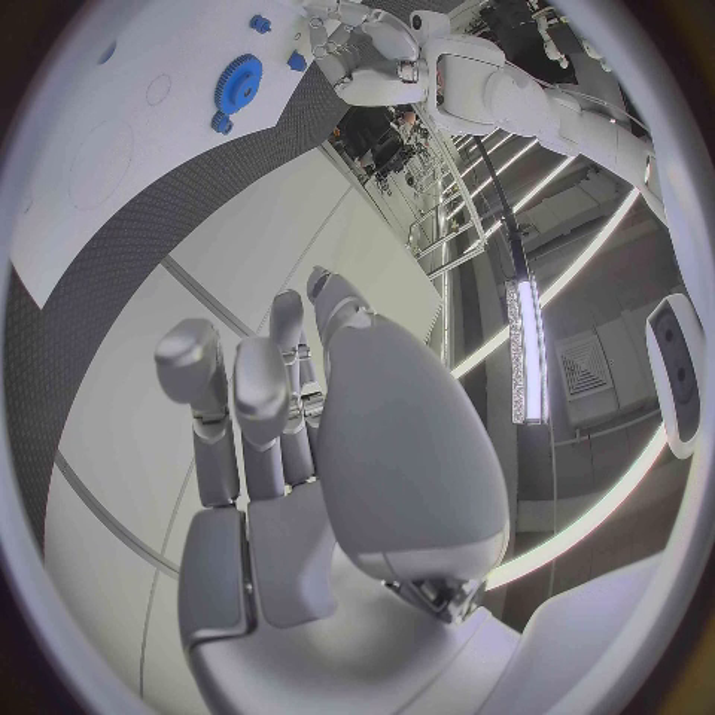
please estimate depth for the surface at (367,203)
Round it. Tell me briefly.

The depth is 1.1 m.

Need to know how much deeper the surface at (382,249) is than the surface at (240,319). Round it. Tell me briefly.

Around 0.4 m, I think.

I want to know how far the surface at (358,136) is from the camera. Round it. Tell me briefly.

Depth: 1.3 m.

